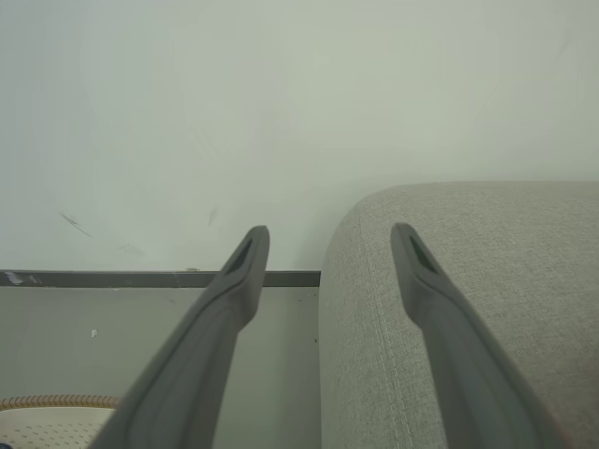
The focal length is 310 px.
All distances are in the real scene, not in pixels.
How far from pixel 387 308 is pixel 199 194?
38.8 centimetres

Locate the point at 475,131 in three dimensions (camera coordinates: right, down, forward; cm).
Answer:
(25.1, -13.3, 42.4)

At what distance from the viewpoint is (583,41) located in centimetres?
34.1

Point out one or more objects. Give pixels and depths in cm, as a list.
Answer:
- seat (506, 249): 22.8 cm
- dark baseboard (69, 277): 64.7 cm

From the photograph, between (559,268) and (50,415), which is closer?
(559,268)

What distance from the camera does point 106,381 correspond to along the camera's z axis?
0.505m

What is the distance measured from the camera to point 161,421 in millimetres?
55

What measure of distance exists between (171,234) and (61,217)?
0.191m

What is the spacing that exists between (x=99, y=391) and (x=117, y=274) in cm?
22.6

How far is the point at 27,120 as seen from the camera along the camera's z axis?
44.4 centimetres

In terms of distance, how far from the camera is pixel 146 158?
0.477m

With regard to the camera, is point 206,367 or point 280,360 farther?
point 280,360

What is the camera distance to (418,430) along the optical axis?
15.9 cm

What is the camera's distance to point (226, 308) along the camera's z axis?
0.254 ft

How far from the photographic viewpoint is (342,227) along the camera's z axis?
0.344 m

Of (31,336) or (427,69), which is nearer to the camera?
(427,69)

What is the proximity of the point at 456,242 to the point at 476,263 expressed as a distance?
2.5 cm

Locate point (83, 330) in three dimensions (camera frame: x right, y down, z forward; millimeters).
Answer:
(-398, 197, 580)
